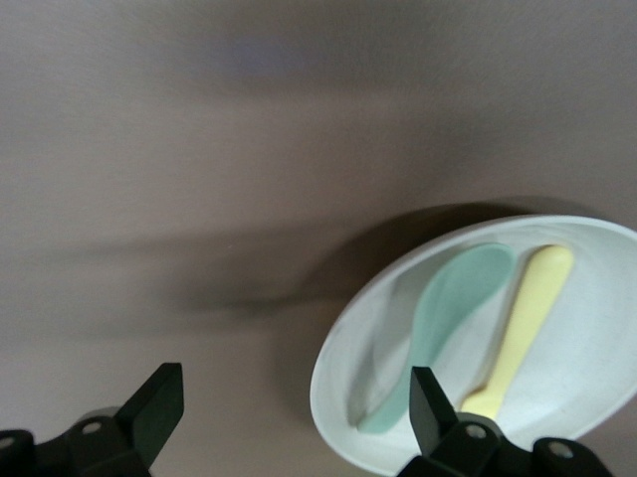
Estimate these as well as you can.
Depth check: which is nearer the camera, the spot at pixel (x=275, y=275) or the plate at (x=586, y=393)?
the spot at pixel (x=275, y=275)
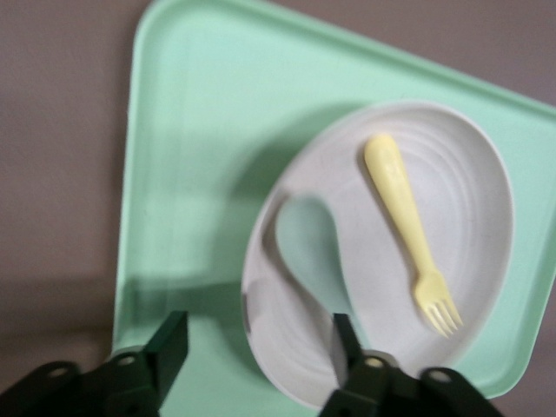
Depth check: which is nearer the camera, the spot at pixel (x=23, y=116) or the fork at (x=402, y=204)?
the spot at pixel (x=23, y=116)
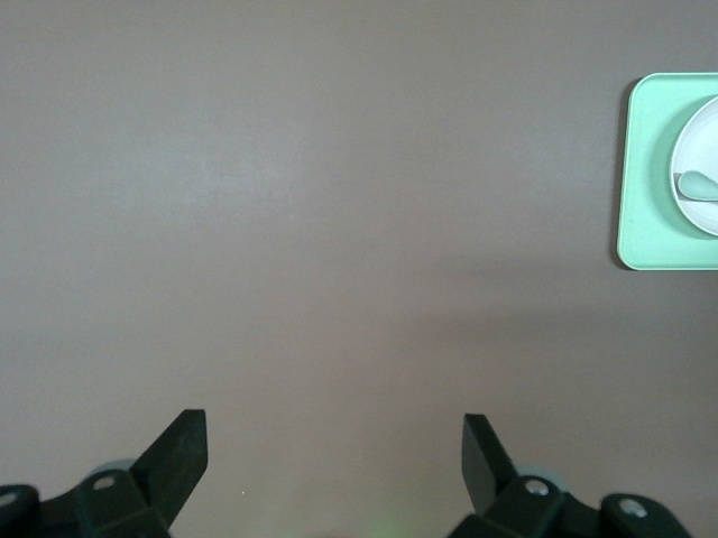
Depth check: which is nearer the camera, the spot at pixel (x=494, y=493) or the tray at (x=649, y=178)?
the spot at pixel (x=494, y=493)
